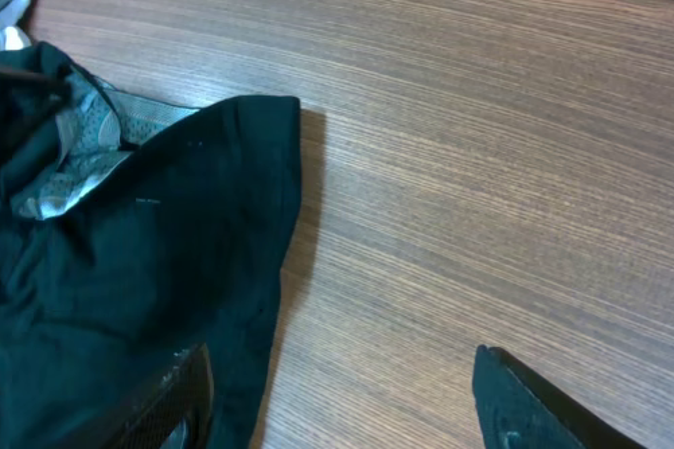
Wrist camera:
In this image, the cloth @ (77, 293) sits on the gripper's left.
The fingertips would come level with the cloth @ (77, 293) after a forward move of 0.24 m.
